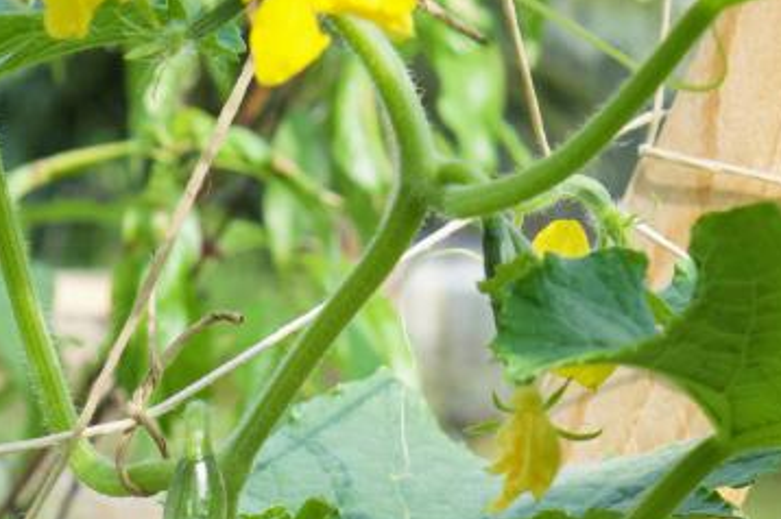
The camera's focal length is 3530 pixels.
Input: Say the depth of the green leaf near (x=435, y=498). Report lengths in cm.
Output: 82.8 centimeters
